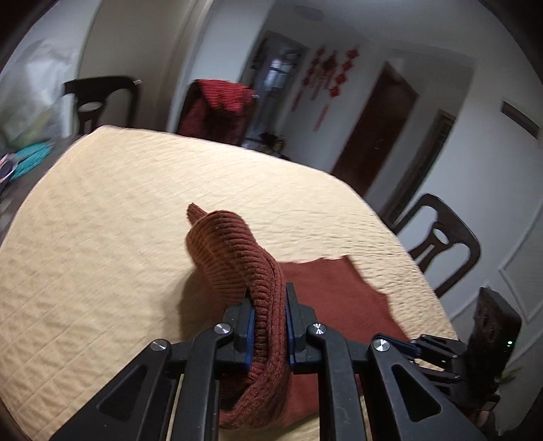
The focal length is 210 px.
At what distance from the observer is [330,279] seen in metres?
0.287

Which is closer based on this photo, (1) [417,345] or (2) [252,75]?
(1) [417,345]

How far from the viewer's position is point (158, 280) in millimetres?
203

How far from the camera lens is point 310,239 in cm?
36.6

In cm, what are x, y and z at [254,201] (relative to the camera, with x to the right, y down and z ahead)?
(-2.6, -6.2, 39.5)

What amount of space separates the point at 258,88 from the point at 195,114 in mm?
2915

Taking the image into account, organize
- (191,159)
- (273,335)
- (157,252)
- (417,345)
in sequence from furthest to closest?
(191,159), (157,252), (417,345), (273,335)

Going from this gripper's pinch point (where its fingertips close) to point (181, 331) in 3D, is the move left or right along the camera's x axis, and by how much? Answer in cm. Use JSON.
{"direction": "left", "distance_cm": 8.3}

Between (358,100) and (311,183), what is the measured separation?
2182 millimetres

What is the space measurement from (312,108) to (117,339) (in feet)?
10.499

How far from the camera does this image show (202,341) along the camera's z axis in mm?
70

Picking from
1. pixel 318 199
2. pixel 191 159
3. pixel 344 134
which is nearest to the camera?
pixel 191 159

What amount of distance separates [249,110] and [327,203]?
0.716 meters

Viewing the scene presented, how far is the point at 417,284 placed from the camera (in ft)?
1.281

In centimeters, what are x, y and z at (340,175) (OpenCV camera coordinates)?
(95.6, -76.9, 257.8)

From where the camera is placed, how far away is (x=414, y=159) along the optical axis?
229.9 centimetres

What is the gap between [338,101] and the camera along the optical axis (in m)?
2.153

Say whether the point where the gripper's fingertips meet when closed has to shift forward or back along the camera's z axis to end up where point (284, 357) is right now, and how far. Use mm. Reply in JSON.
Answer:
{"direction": "back", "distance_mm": 51}

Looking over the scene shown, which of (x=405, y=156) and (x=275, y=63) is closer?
(x=405, y=156)

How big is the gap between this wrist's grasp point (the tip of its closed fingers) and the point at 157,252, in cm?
16.8

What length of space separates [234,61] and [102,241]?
1.919 metres

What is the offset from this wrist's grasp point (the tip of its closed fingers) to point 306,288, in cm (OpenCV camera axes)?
(4.9, 3.5, 13.0)

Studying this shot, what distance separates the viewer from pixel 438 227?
0.649m

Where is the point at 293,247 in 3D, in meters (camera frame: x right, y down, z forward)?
(0.039, 0.022, 0.331)

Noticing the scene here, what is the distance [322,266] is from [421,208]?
72.6 centimetres

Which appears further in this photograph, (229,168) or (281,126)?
(281,126)

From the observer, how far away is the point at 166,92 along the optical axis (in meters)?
0.761
